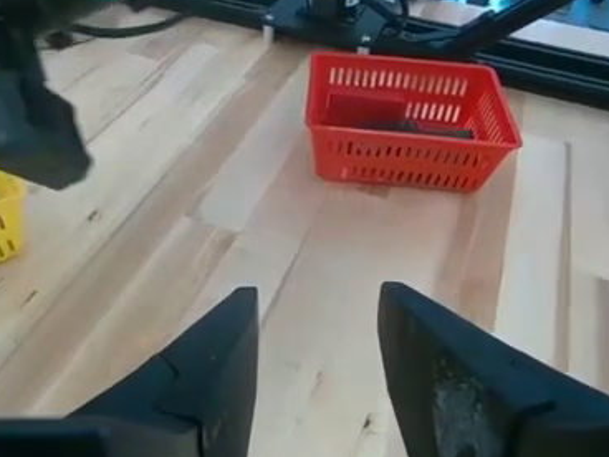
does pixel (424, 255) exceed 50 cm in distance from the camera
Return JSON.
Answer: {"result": false}
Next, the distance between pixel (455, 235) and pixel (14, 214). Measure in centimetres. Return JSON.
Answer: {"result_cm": 30}
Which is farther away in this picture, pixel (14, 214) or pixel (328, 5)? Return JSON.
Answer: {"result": "pixel (328, 5)"}
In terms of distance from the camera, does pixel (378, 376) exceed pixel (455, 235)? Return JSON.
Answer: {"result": false}
